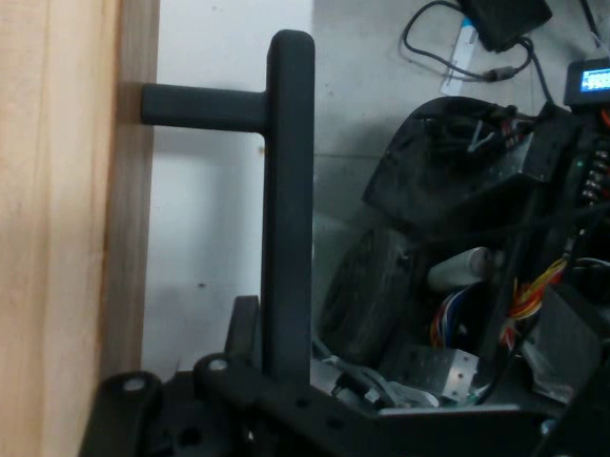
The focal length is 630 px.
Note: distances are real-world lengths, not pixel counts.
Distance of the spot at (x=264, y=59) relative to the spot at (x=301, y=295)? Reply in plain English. Roughly 15 cm.
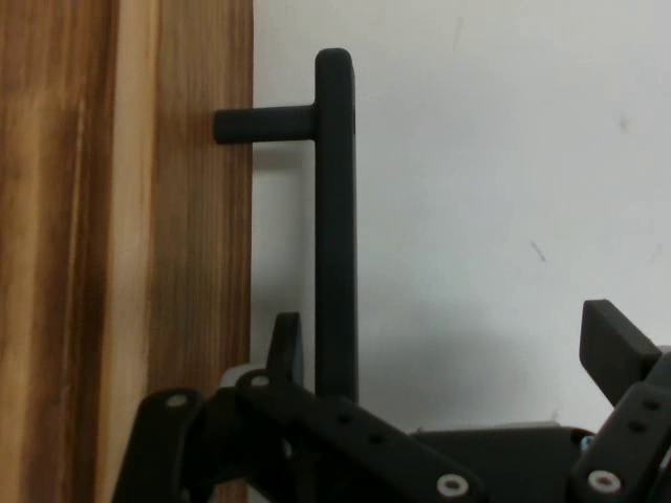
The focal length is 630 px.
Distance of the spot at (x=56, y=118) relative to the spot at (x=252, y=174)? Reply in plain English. Roughly 13 cm.
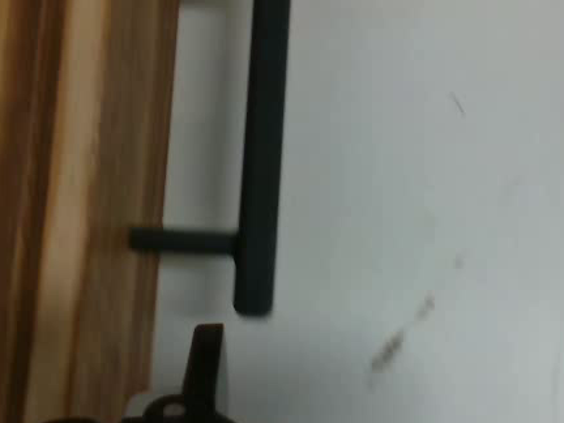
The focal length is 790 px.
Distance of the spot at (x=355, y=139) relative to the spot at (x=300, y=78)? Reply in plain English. Roughly 4 cm.
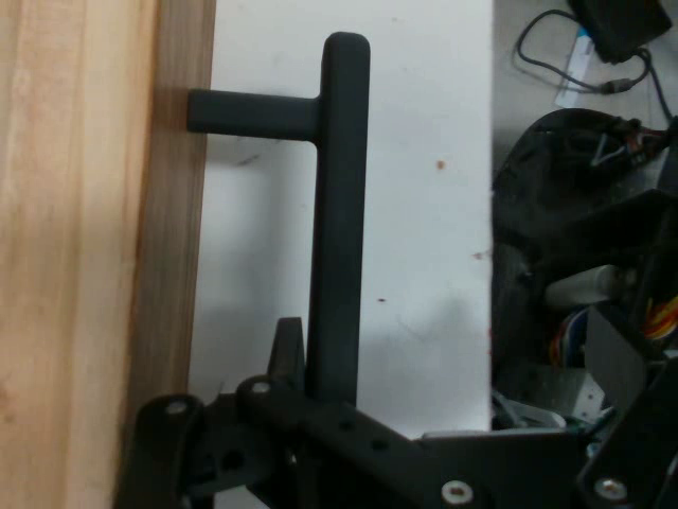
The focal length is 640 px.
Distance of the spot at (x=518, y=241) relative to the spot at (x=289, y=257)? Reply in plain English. Roughly 45 cm.
